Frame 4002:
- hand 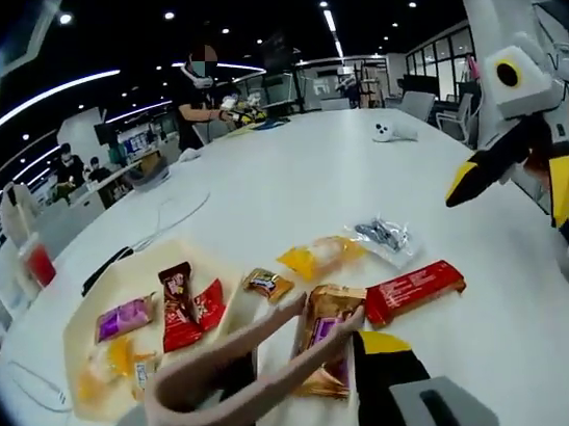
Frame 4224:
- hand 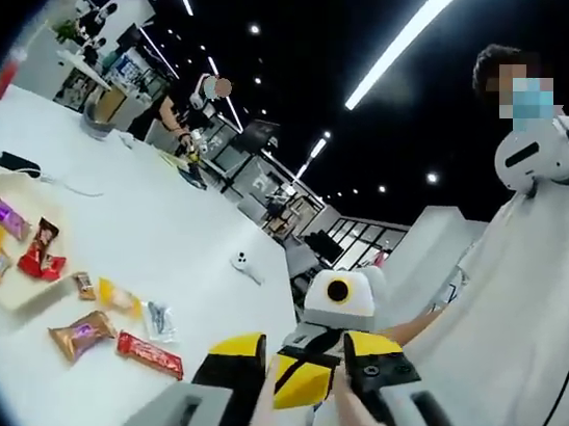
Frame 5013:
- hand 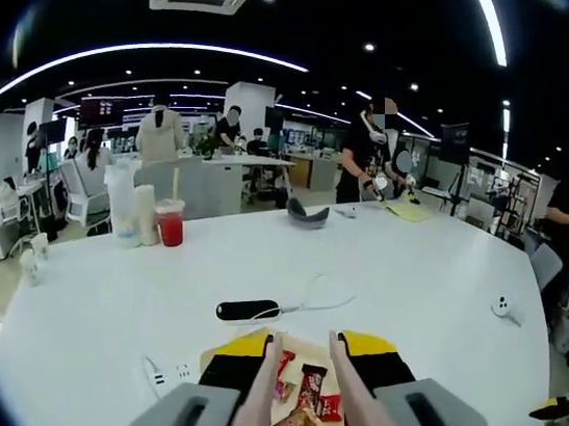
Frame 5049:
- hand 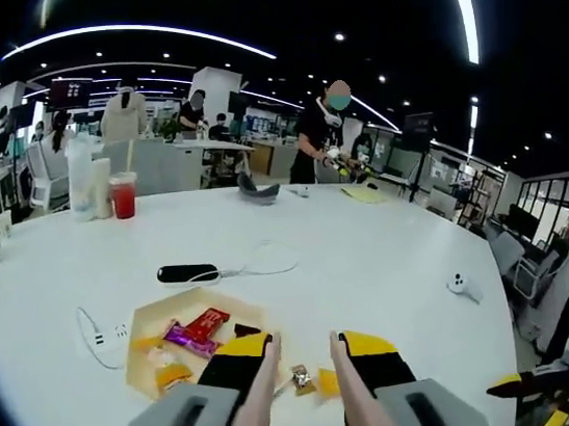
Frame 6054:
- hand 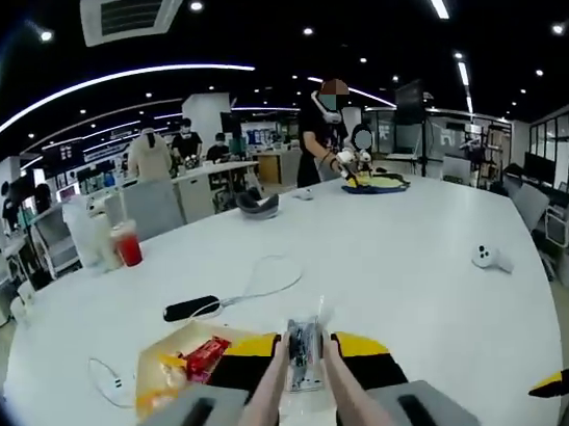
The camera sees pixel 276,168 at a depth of 465.9 centimetres.
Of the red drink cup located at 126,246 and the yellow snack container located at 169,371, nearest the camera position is the yellow snack container.
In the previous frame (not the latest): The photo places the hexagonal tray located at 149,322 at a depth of 23.0 centimetres.
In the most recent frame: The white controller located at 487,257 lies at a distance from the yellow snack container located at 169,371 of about 67.3 centimetres.
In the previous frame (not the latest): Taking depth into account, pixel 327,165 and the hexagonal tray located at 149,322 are 138.1 centimetres apart.
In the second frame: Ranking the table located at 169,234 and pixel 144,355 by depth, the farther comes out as the table located at 169,234.
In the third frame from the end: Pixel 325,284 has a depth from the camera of 49.0 centimetres.
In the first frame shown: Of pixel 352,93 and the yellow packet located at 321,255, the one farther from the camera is pixel 352,93.
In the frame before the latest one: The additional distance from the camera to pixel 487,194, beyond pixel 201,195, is 266.9 centimetres.
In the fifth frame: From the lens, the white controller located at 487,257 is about 35.6 centimetres away.
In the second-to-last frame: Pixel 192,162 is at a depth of 243.3 centimetres.
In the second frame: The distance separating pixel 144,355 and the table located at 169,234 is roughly 38.4 centimetres.
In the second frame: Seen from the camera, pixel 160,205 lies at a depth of 61.9 centimetres.
